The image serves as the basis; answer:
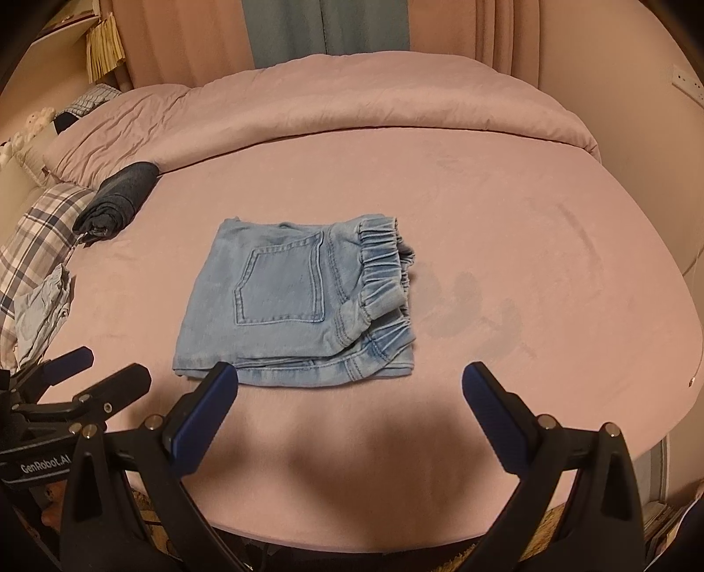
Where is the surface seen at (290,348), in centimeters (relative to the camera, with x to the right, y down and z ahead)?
(-5.0, 4.6, 20.5)

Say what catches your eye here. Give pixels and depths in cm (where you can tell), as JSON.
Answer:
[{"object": "crumpled pale garment", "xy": [42, 304]}, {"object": "pink sheet", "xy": [527, 246], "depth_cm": 29.1}, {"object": "rolled-back pink duvet", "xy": [352, 105], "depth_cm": 48.0}, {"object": "light-blue denim pants", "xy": [295, 304], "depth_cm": 25.2}]

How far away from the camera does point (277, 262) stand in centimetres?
28.1

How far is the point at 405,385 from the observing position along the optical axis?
217 mm

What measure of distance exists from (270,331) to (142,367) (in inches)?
4.74

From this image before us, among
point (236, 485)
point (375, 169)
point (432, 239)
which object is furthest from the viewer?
point (375, 169)

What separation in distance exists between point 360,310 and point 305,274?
0.09 metres

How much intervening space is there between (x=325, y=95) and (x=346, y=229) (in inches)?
18.52

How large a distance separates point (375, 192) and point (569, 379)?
13.46 inches

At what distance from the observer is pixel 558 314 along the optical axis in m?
0.23

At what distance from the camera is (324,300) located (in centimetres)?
24.6

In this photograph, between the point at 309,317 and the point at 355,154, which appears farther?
the point at 355,154

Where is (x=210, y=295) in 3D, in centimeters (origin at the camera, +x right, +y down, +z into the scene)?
(-15.4, 0.6, 26.3)

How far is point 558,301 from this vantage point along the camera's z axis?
24.3 cm

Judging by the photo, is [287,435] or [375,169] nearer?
[287,435]

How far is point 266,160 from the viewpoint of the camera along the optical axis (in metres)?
0.47

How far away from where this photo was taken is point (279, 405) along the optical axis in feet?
0.71

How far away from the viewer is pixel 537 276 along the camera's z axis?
264mm
